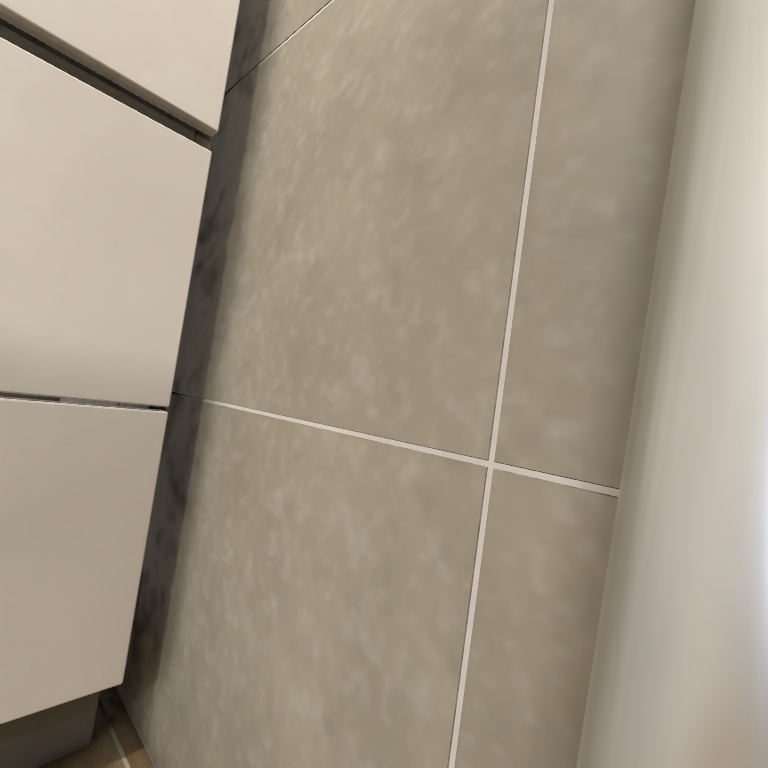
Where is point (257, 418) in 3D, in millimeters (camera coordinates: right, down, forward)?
(-111, 30, 372)

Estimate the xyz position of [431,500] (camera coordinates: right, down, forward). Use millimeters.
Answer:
(26, 65, 236)

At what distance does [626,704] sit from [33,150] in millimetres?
443

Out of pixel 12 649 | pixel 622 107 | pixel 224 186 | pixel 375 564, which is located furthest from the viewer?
pixel 224 186

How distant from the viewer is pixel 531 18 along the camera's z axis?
234 mm

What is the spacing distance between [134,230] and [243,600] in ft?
1.071

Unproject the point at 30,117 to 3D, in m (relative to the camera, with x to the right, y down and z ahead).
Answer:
(-0.260, -0.196, 0.313)

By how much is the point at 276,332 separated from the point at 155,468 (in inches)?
6.74

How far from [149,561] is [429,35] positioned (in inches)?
22.55

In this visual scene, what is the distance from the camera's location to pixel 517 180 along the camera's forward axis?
22.6 centimetres

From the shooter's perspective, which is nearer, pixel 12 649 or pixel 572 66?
pixel 572 66

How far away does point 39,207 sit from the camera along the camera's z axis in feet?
1.049

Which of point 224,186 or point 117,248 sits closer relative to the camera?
point 117,248

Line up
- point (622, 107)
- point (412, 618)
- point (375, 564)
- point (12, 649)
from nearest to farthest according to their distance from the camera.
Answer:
point (622, 107), point (412, 618), point (375, 564), point (12, 649)

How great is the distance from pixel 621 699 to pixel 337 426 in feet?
0.895

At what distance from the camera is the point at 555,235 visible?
8.17 inches

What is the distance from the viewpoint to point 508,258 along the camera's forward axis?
22.3 centimetres

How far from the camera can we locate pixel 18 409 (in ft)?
1.047

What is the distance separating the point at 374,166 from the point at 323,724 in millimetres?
378

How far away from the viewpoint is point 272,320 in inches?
14.84

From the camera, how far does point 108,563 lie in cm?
36.9

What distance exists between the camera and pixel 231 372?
416 millimetres

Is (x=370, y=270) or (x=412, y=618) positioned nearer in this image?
(x=412, y=618)
